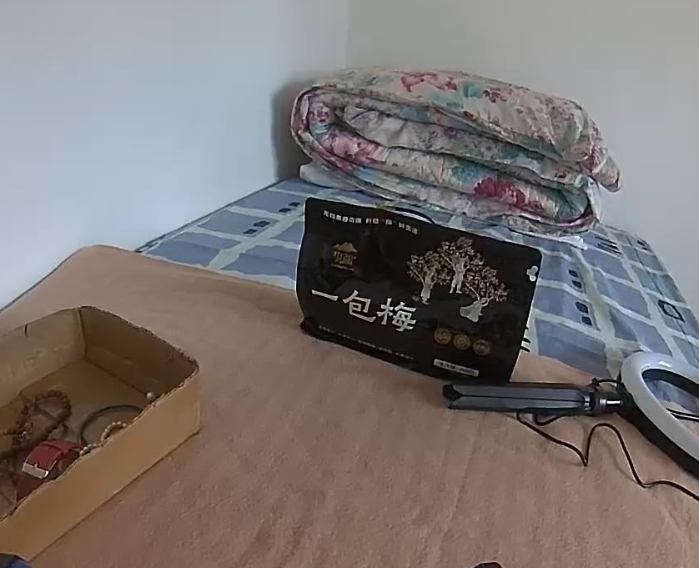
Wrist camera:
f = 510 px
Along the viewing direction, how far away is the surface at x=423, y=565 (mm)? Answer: Roughly 305 millimeters.
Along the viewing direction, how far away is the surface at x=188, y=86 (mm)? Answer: Roughly 833 millimeters.
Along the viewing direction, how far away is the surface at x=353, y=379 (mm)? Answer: Roughly 492 millimeters.
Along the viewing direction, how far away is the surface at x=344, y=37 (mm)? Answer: Roughly 1515 millimeters.
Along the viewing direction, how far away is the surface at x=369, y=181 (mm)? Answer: Roughly 1181 millimeters.
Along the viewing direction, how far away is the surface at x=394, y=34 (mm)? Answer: Roughly 1482 millimeters.
